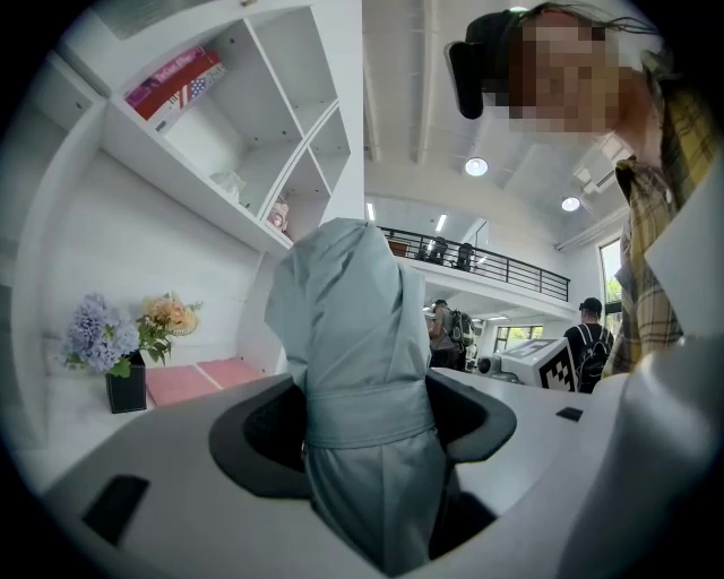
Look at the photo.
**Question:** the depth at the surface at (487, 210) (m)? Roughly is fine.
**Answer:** Looks like 4.17 m.

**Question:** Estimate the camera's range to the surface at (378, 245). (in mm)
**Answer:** 103 mm or so.

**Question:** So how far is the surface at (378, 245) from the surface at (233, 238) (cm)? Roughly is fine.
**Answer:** Around 67 cm, point to point.

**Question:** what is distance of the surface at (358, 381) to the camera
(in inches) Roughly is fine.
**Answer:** Looks like 3 in.

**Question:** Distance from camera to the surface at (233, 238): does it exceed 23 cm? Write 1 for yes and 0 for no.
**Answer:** 1

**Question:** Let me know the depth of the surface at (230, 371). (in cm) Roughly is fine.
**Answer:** I'd say 50 cm.

